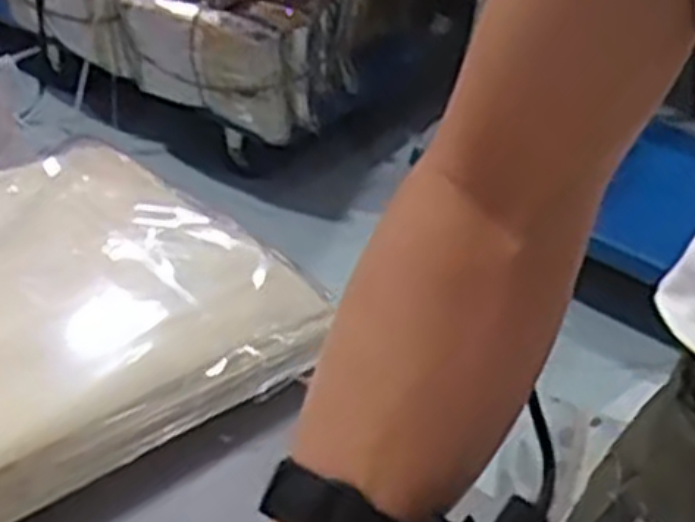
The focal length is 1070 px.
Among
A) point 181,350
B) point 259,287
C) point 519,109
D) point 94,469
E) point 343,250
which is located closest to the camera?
point 519,109

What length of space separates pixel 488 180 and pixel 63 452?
29.8cm

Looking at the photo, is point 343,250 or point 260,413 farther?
point 343,250

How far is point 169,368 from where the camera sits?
0.634 meters

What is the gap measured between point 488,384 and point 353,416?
54 mm

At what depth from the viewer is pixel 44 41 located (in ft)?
7.465

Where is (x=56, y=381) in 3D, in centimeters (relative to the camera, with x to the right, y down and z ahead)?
(-16.7, 6.9, 60.1)

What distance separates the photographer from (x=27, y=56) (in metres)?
2.261

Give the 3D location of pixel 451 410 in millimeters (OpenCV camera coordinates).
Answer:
(39, 56, 407)

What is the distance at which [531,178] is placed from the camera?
393 mm

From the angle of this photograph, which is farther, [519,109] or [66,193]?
[66,193]

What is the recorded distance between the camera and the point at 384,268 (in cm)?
41.1

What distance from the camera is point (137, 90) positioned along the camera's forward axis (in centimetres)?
213.3

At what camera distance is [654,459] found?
61.0 centimetres

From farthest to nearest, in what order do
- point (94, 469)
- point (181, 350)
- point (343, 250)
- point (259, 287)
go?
1. point (343, 250)
2. point (259, 287)
3. point (181, 350)
4. point (94, 469)

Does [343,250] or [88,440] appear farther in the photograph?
[343,250]

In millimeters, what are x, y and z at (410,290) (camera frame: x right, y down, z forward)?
(23, 11, 407)

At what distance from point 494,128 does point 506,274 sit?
55mm

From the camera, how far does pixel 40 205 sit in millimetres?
719

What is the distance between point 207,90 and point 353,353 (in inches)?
67.47

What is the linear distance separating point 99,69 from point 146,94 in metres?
0.110

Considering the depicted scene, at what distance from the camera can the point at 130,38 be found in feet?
6.770

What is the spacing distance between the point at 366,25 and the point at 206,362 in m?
1.706
